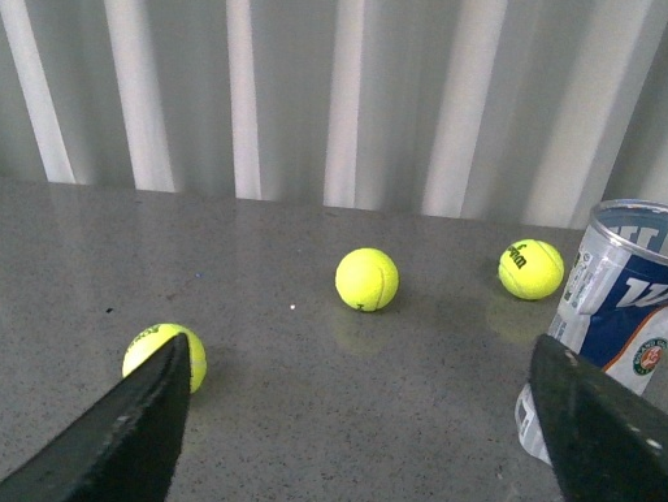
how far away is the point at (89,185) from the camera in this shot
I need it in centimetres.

Approximately 78.1 cm.

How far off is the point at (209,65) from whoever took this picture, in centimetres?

Approximately 67.2 cm.

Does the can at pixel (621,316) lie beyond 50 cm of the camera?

Nope.

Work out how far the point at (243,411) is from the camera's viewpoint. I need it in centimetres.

Approximately 43.0 cm.

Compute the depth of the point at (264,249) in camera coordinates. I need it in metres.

Approximately 0.657 m.

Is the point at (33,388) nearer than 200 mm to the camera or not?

Nope.

